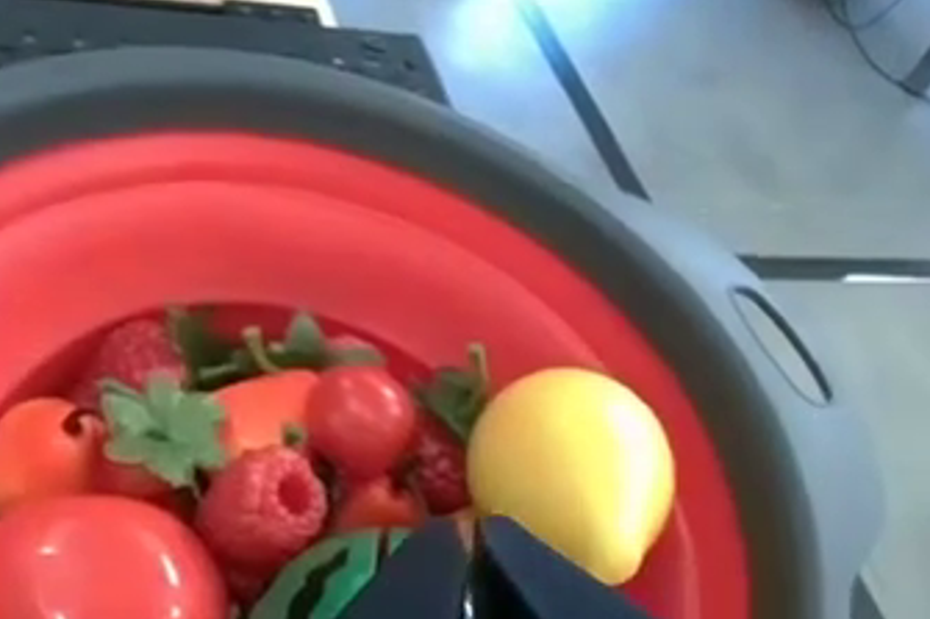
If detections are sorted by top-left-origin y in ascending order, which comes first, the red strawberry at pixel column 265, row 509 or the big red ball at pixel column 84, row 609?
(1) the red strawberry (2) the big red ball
1
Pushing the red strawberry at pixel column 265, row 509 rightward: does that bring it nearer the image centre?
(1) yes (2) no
1
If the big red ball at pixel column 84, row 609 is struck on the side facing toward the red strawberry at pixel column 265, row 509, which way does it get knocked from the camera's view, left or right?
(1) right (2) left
2
